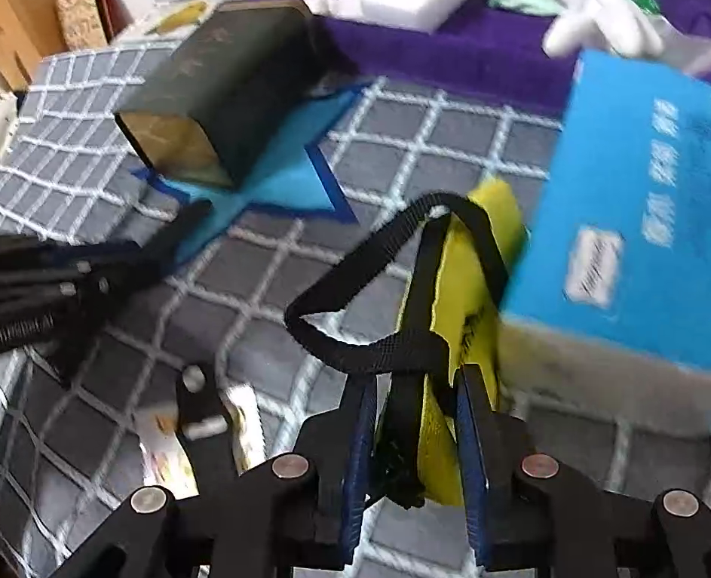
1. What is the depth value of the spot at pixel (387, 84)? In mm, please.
280 mm.
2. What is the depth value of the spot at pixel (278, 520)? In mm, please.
69 mm.
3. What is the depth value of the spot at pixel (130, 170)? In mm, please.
295 mm.
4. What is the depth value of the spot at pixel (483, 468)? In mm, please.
78 mm.
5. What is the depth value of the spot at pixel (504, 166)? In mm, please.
231 mm.
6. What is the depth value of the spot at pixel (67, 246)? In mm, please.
219 mm.
